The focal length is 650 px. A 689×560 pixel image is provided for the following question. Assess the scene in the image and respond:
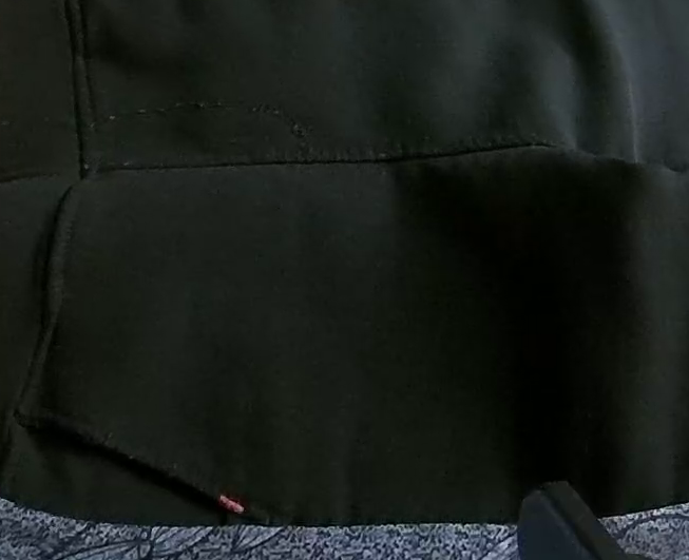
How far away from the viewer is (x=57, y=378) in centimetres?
21.9

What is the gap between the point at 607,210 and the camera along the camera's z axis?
0.791 ft

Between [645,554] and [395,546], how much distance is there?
98 millimetres

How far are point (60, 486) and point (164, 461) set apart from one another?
4.0 cm

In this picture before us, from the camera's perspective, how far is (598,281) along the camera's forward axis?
236 mm

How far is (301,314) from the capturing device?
242mm

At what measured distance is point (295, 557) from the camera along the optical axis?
8.32 inches

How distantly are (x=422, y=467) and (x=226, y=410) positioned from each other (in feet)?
0.243

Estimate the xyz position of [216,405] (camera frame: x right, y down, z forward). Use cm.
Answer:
(-4.5, 4.5, 22.8)

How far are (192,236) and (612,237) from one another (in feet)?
0.532

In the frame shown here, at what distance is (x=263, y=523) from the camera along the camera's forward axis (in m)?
0.218

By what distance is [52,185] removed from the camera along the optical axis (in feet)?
0.801

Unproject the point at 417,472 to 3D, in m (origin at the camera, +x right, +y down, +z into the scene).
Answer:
(0.027, 0.069, 0.228)

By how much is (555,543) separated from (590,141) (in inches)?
8.86

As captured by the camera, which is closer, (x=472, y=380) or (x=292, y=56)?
(x=472, y=380)

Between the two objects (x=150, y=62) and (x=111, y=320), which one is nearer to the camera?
(x=111, y=320)

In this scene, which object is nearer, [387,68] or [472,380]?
[472,380]

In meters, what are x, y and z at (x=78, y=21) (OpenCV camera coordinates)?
(-0.124, -0.126, 0.278)

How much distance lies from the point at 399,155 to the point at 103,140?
0.125 m

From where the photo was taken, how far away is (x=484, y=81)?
0.928 feet

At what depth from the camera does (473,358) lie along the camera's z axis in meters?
0.241
